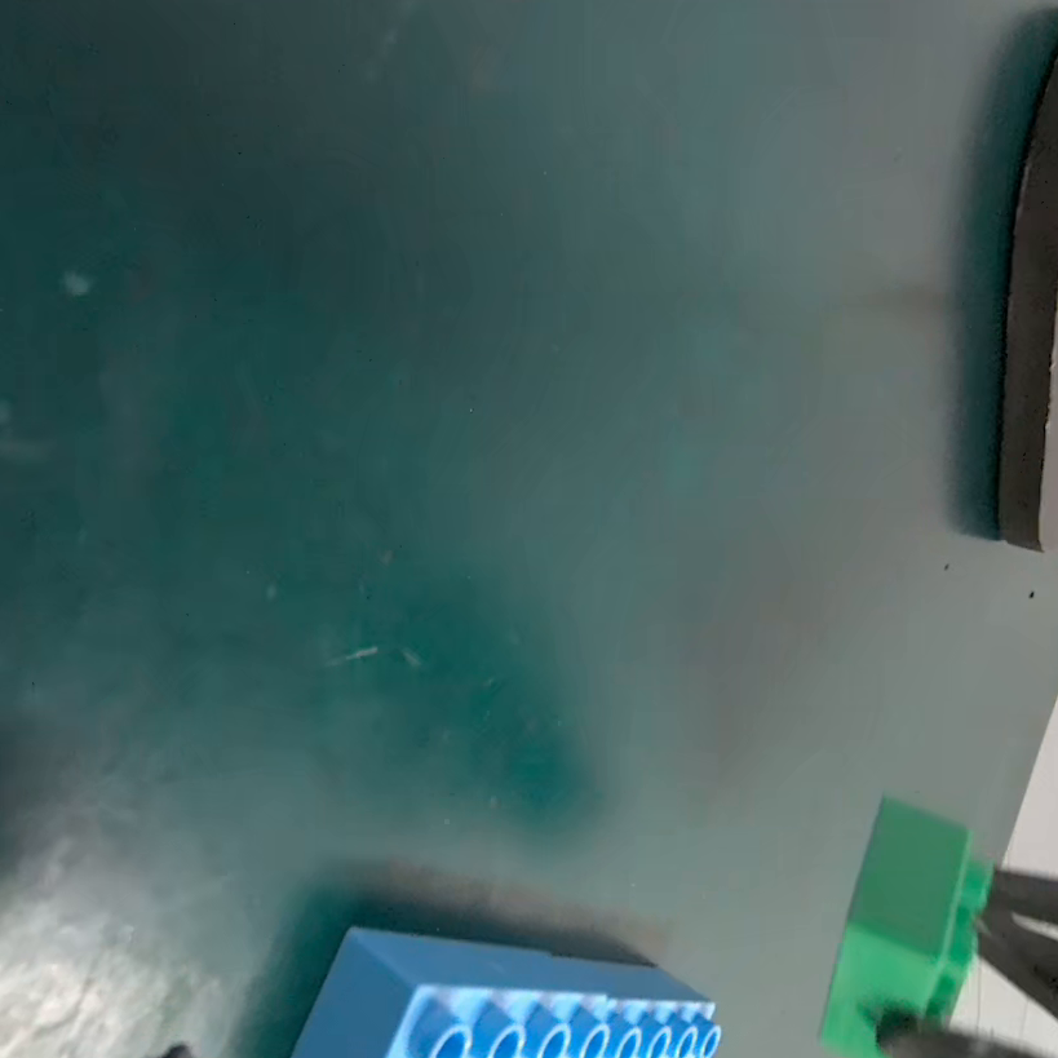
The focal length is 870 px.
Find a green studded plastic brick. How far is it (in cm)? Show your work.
Position in the image: (917, 893)
Endpoints: (847, 924), (971, 960)
Span in pixels = sqrt((971 - 847)^2 + (960 - 924)^2) = 129 px
Physical span: about 2.7 cm
Depth = focal length * physical span / span in pixels = 870 * 2.7 / 129 = 18.2 cm
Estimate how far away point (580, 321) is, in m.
0.148
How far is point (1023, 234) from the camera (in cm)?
30.6
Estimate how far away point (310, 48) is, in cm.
10.1
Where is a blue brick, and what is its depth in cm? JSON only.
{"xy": [469, 1054], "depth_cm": 14.6}
